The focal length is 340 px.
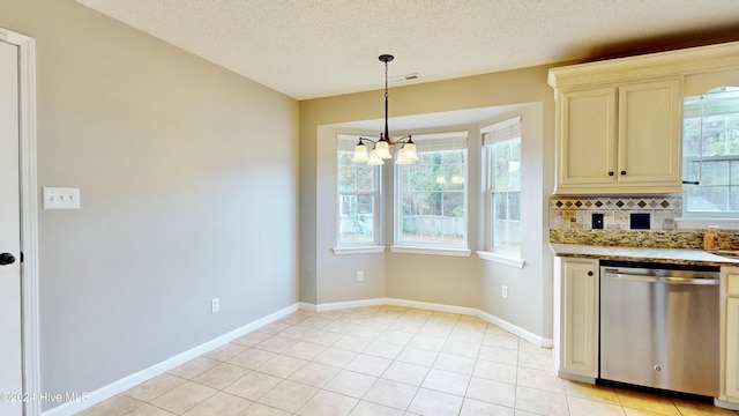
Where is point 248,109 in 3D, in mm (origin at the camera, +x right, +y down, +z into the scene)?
(-1195, -978, 3398)

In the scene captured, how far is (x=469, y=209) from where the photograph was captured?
12.8 ft

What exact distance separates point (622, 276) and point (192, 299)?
3222mm

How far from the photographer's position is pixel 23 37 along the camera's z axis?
187 cm

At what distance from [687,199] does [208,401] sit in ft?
12.6

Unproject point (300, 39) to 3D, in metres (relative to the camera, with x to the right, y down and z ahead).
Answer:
(-0.52, -1.27, 2.60)

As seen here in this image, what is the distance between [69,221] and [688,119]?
446 cm

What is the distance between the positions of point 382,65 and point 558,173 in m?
1.75

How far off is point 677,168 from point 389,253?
9.21ft

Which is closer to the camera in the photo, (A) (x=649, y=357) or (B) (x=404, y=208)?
(A) (x=649, y=357)

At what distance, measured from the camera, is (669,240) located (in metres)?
2.68

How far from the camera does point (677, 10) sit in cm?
219

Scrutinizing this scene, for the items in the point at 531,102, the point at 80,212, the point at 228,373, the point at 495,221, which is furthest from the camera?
the point at 495,221

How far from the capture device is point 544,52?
9.18 feet

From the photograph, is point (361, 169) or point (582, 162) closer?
point (582, 162)

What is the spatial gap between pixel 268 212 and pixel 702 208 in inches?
150

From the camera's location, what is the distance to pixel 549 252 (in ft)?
9.99

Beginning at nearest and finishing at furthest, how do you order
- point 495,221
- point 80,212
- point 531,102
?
point 80,212 < point 531,102 < point 495,221

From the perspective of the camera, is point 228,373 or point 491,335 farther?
point 491,335

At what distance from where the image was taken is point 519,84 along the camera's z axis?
3.12 meters

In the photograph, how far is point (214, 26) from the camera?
239cm

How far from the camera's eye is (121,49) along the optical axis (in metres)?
2.33

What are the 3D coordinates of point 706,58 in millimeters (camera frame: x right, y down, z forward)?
(2324, -1033, 2369)
